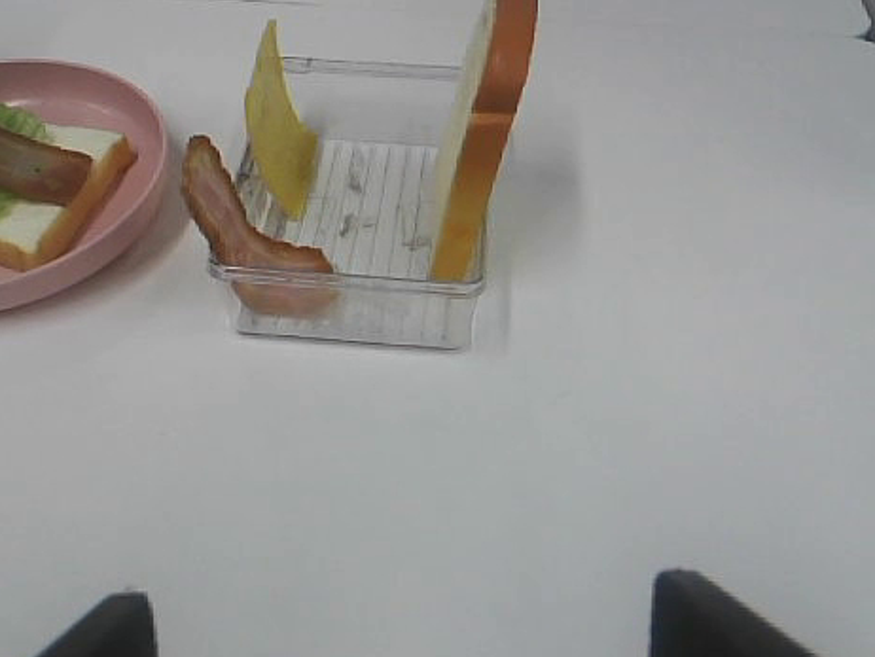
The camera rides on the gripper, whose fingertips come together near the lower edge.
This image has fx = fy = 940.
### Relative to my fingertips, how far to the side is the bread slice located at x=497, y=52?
5.3 centimeters right

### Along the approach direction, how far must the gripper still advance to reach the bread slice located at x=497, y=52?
around 33.5 centimeters

